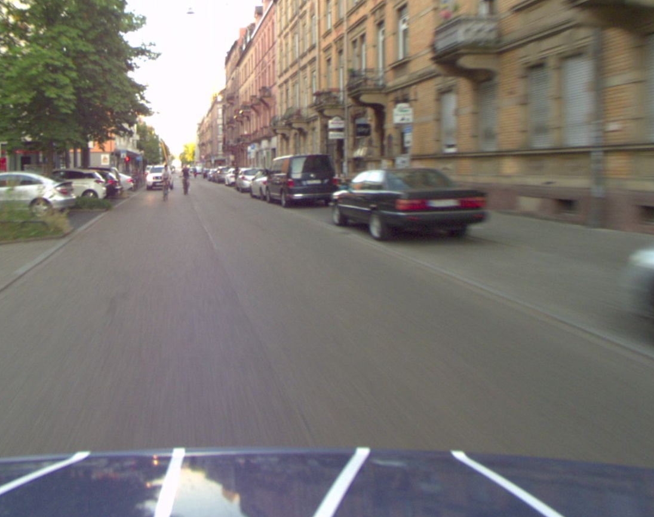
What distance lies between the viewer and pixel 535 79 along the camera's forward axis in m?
14.8

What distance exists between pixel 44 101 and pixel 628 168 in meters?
16.5

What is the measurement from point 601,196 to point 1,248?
12.1 meters

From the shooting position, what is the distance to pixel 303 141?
3741 cm

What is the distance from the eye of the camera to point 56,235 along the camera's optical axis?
10984 mm

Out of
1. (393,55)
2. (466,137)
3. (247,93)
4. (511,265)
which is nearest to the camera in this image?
(511,265)

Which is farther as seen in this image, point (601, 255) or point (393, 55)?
point (393, 55)

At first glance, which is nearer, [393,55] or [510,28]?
[510,28]

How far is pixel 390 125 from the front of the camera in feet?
75.7

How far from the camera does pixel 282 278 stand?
8.16 meters

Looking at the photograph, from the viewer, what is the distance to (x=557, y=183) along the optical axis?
1406cm

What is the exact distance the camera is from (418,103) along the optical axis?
67.1 ft

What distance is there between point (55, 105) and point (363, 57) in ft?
48.7

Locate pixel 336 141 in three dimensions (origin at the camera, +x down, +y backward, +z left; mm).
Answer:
(-6304, -29937, -296)

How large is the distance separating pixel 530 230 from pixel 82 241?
9949 mm

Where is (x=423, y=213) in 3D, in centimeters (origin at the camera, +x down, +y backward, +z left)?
(-86, -1057, -159)

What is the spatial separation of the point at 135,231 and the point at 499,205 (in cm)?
963

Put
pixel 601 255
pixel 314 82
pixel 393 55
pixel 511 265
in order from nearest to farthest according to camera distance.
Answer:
pixel 511 265
pixel 601 255
pixel 393 55
pixel 314 82

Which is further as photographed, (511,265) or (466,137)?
(466,137)

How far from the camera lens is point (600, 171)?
41.8 ft

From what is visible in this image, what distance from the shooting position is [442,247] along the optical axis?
1145 centimetres

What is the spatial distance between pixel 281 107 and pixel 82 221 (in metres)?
31.3

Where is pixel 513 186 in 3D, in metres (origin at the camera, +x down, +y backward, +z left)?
(-1.96, -15.60, -4.49)
